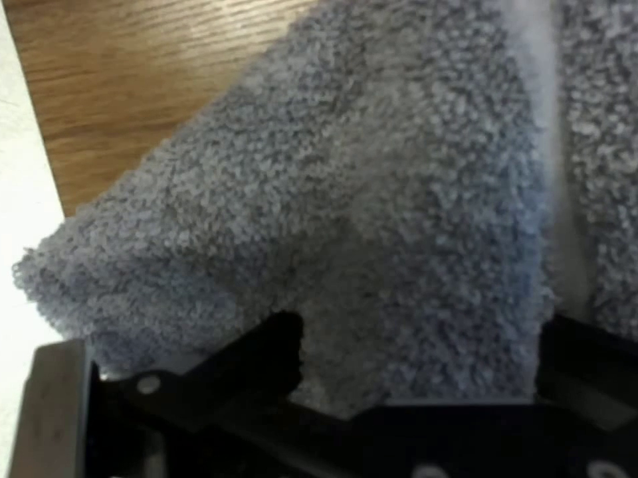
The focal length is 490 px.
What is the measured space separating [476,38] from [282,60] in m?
0.046

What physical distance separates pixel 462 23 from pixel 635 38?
0.126 ft

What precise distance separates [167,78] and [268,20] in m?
0.031

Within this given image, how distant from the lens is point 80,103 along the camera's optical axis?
0.134m

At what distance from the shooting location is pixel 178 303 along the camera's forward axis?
13.3 centimetres

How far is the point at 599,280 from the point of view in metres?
0.121

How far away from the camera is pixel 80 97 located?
5.28 inches

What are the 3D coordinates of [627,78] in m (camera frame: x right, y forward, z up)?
(0.069, 0.110, 0.036)

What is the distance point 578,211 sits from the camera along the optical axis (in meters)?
0.119

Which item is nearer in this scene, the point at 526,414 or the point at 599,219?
the point at 526,414

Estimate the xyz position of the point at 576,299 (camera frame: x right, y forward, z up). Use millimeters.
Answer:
(66, 124, -15)

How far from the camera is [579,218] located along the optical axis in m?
0.119

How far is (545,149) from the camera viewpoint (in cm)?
11.4

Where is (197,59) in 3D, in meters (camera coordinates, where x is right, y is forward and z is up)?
(-0.032, 0.129, 0.048)

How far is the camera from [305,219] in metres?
0.125

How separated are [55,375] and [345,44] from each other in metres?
0.097

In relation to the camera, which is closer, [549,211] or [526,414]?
[526,414]

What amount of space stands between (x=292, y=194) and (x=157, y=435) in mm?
62

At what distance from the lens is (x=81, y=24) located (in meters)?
0.130

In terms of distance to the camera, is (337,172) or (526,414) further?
(337,172)

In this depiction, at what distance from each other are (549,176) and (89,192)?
0.123 meters
